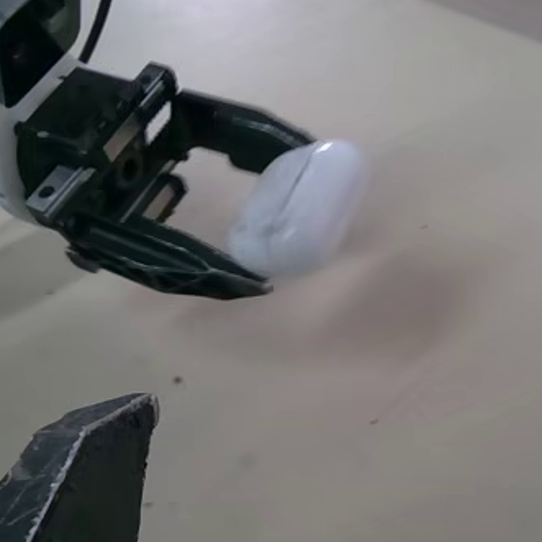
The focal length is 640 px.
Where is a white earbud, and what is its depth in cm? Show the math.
Location: (298, 215)
Endpoints: (265, 275), (338, 141)
Size in pixels = sqrt((338 - 265)^2 + (275 - 141)^2) = 153 px
Real size ≈ 5.1 cm
Depth = focal length * real size / size in pixels = 640 * 5.1 / 153 = 21.3 cm
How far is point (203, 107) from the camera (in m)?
0.26
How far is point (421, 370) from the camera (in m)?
0.23
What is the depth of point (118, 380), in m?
0.26
